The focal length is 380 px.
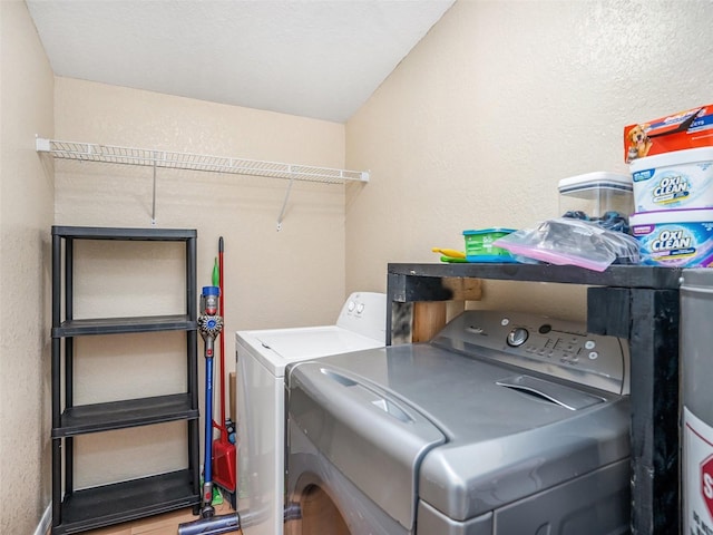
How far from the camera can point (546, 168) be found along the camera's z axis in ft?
3.98

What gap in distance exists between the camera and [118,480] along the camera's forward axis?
2.21m

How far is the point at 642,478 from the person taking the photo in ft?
2.01

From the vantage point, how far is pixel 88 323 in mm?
1954

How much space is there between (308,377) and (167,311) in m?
1.67

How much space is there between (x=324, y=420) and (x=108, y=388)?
1.93 m

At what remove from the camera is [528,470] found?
58cm

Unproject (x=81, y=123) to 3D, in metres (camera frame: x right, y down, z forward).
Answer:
(-1.55, -0.82, 2.14)

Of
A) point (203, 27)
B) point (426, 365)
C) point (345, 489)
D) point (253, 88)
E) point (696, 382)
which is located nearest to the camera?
point (696, 382)

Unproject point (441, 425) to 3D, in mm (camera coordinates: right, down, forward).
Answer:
(149, 275, 660)

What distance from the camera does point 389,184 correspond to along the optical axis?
2.15 metres

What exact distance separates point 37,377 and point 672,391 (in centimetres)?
233

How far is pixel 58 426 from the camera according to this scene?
1.80 meters

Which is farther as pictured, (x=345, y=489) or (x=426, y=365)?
(x=426, y=365)

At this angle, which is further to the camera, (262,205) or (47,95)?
(262,205)

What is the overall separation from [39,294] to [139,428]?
3.21 ft

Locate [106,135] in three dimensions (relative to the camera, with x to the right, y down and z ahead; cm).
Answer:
(-145, -76, 219)

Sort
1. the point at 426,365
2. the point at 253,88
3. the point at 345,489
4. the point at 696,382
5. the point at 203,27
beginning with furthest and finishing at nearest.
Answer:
1. the point at 253,88
2. the point at 203,27
3. the point at 426,365
4. the point at 345,489
5. the point at 696,382

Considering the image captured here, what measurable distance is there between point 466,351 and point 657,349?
2.04 feet

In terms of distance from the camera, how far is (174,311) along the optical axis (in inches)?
92.4

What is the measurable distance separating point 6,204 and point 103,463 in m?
1.58

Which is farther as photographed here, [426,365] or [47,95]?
[47,95]

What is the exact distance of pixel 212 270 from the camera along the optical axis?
7.93 feet
